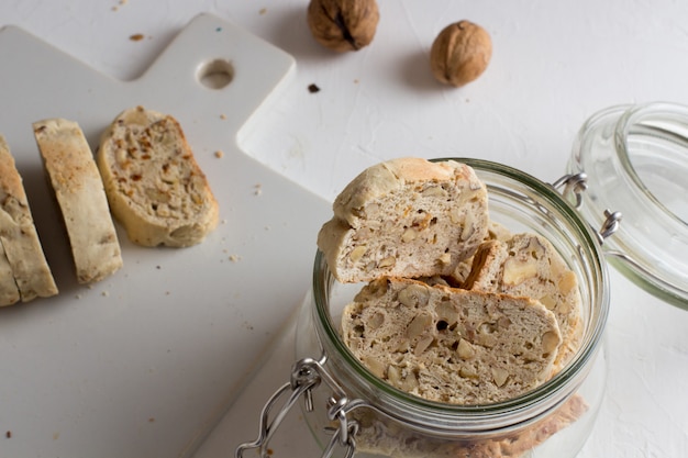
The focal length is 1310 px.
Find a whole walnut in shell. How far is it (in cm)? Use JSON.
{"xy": [461, 53], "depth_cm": 67.0}
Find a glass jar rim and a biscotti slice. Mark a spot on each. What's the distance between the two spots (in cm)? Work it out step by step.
Glass jar rim: at (517, 403), depth ≈ 46.8 cm
Biscotti slice: at (450, 339), depth ≈ 49.7 cm
Difference across the image ≈ 2.9 cm
Depth difference = 49.7 - 46.8 = 2.9 cm
Straight-line distance = sqrt(difference across the image^2 + depth difference^2) = sqrt(2.9^2 + 2.9^2) = 4.1 cm
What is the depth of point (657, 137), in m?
0.641
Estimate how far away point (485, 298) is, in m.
0.493
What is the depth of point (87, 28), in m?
0.700
